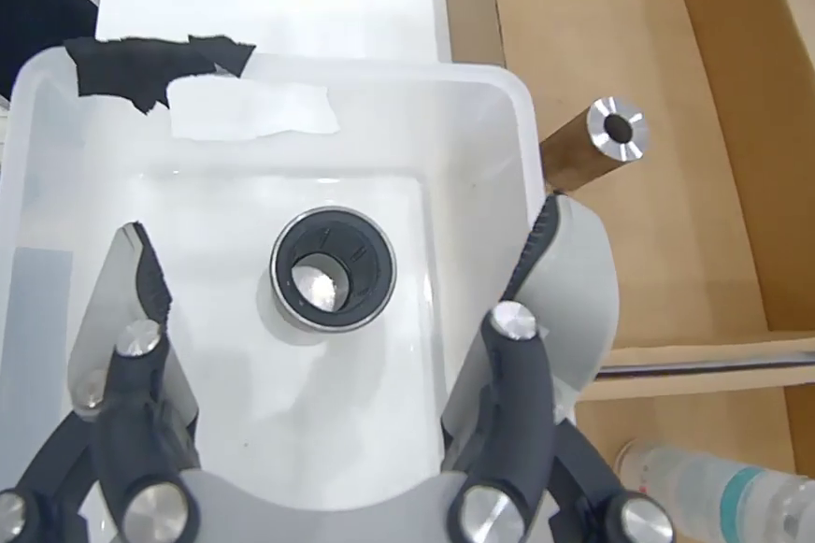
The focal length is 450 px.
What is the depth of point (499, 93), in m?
0.185
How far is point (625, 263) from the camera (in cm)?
27.0
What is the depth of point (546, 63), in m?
0.302
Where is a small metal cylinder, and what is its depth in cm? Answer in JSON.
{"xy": [602, 139], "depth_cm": 23.2}
